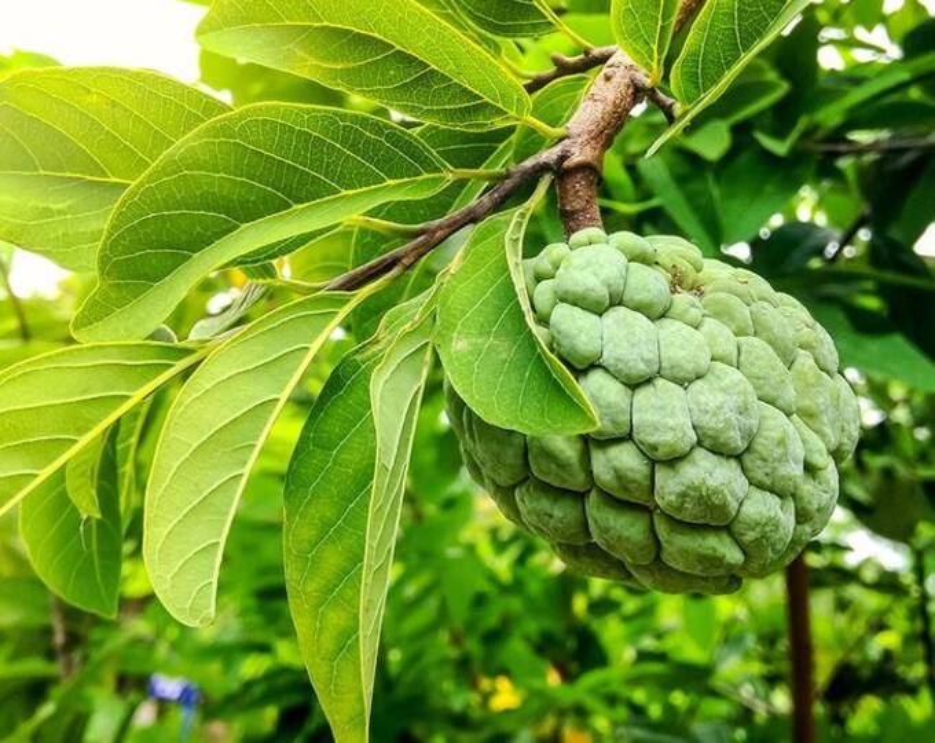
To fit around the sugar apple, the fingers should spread 81 millimeters.
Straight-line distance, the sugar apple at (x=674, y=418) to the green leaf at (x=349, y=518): 70 millimeters.
